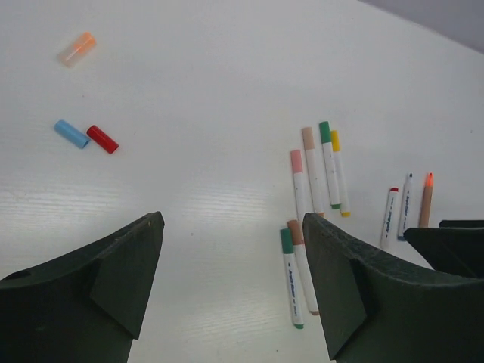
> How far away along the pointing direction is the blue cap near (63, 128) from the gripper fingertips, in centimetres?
13.3 centimetres
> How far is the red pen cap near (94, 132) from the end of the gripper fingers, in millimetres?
206 millimetres
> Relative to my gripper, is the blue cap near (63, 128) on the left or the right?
Left
